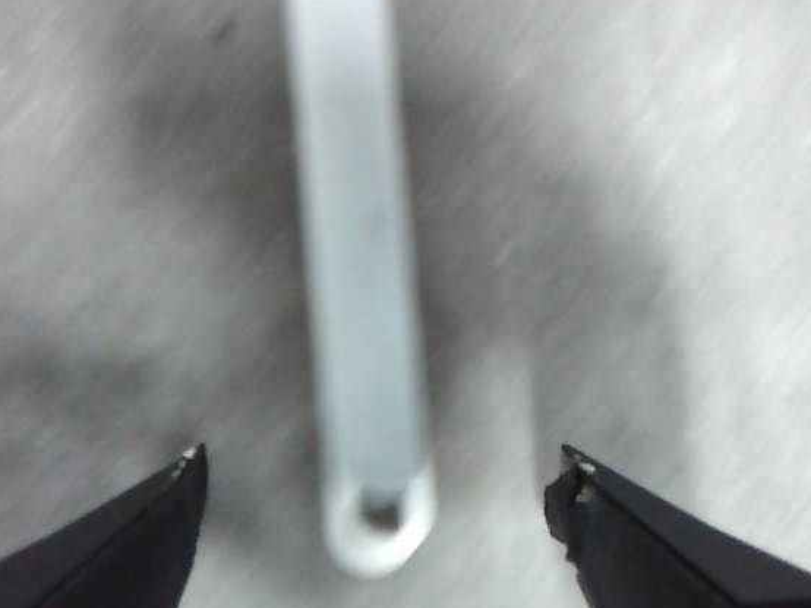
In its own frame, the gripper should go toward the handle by 6 mm left and 33 mm up.
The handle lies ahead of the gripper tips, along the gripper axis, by 24 mm.
